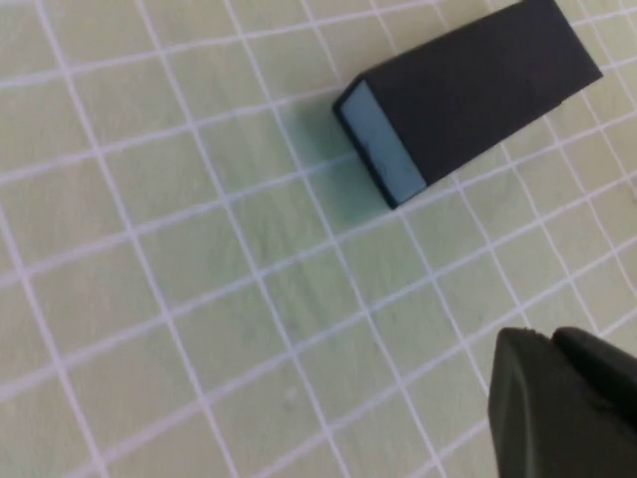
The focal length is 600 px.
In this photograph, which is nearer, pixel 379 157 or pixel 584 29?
pixel 379 157

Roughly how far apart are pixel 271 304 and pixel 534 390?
0.684 feet

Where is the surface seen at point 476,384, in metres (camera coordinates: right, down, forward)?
(0.087, 0.075, 0.326)

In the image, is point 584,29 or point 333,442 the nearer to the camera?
point 333,442

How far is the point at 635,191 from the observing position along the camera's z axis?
1.376ft

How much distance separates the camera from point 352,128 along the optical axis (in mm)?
334

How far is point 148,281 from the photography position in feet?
0.90

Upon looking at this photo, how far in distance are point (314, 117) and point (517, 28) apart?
135 mm

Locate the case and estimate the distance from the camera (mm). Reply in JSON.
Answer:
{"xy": [468, 95], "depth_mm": 331}

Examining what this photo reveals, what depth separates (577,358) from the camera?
10.3cm

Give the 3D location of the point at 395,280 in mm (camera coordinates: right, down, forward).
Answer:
(44, 18, 327)

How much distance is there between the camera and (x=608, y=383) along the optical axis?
94mm

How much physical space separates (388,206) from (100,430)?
0.18 meters

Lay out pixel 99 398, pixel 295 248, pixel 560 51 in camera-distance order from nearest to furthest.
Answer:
pixel 99 398 < pixel 295 248 < pixel 560 51

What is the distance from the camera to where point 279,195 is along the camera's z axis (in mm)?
314

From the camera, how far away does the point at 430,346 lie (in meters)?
0.32

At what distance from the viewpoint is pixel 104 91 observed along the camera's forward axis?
294 mm

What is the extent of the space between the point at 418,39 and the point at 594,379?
32.5 cm
